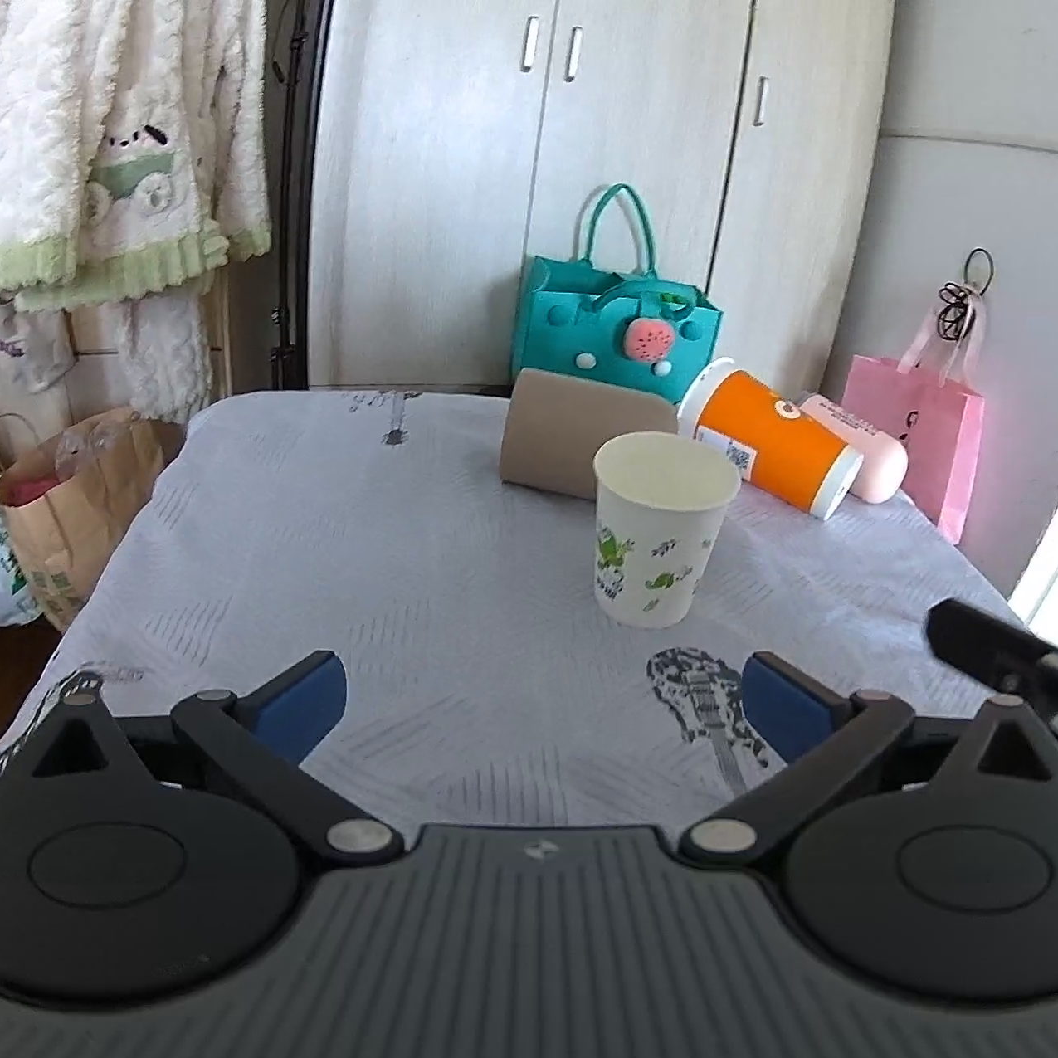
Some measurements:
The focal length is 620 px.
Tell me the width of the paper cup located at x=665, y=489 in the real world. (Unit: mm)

55 mm

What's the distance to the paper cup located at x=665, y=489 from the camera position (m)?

0.267 m

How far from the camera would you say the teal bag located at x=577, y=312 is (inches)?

31.9 in

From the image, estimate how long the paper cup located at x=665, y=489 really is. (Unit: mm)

94 mm

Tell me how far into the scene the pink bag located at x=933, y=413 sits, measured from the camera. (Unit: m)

0.838 m

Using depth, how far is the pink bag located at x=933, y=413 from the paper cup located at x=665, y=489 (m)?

0.824 m

